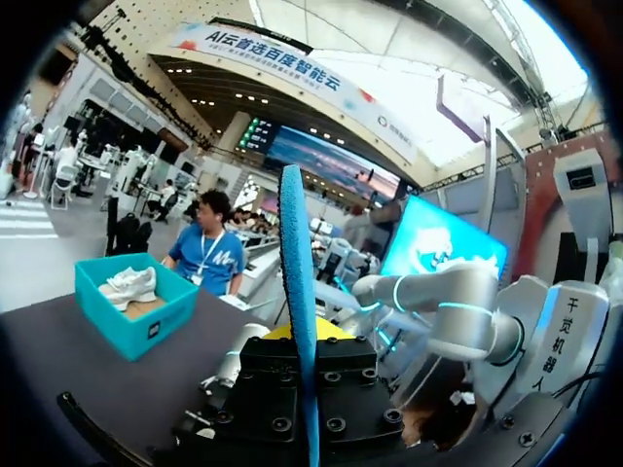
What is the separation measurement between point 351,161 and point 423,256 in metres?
5.517

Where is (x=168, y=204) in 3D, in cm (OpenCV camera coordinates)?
(-354.9, -84.7, 427.8)

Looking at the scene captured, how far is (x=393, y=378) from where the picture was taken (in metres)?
1.961

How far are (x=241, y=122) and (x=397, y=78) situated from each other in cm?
538.7

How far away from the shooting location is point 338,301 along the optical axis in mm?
2097

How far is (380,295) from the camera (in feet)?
1.838

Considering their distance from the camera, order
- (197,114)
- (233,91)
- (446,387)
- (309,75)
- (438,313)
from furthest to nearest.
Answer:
(197,114), (233,91), (309,75), (446,387), (438,313)

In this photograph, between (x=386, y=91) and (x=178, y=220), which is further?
(x=178, y=220)

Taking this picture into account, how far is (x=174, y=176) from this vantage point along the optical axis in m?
5.412

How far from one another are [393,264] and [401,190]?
5.600 m

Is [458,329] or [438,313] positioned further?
[438,313]

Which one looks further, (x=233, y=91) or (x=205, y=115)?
(x=205, y=115)

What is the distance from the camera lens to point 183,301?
1.807ft

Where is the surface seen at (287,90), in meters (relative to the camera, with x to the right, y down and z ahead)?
(-0.642, -4.325, 4.898)

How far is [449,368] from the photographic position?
4.004 feet

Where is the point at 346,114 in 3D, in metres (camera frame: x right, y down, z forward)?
(1.041, -3.540, 5.053)

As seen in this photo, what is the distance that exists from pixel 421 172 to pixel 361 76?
3.480 meters

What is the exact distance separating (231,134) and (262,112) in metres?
1.389

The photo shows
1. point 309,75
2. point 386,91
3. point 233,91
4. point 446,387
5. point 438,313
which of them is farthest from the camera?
point 233,91

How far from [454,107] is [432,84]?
333.2cm

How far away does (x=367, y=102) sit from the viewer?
5044 millimetres

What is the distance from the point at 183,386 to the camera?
34.0 cm

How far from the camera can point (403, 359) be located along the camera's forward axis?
7.299ft
